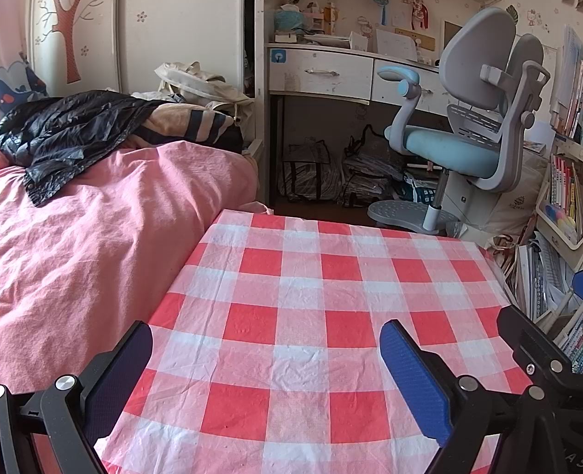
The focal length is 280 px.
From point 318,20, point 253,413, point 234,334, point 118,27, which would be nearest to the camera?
point 253,413

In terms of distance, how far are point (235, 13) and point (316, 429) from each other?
1.21 meters

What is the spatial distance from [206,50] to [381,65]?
27.01 inches

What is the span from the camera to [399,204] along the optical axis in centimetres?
116.9

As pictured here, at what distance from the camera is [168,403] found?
20.8 cm

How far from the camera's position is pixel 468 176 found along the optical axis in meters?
0.68

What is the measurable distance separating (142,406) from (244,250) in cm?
26.1

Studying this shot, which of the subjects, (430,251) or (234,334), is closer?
(234,334)

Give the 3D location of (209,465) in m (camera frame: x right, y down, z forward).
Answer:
(-0.061, 0.184, 0.166)

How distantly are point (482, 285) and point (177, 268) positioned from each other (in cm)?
46.4

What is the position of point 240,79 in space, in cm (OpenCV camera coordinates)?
(-18.5, -61.2, 96.7)

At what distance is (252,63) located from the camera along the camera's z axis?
95.1 centimetres

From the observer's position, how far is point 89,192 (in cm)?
41.7

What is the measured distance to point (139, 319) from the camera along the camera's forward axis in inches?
10.92

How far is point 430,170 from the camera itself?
55.47 inches

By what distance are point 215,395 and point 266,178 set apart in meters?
1.16

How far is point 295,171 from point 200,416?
51.32 inches

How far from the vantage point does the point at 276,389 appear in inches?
9.46

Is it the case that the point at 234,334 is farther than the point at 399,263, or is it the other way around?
the point at 399,263

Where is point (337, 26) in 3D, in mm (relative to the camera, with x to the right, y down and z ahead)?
(286, -1157, 1235)

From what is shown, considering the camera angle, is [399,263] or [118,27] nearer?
[399,263]

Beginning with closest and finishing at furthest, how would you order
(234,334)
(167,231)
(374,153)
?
1. (234,334)
2. (167,231)
3. (374,153)

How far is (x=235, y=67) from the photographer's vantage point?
94.1 cm
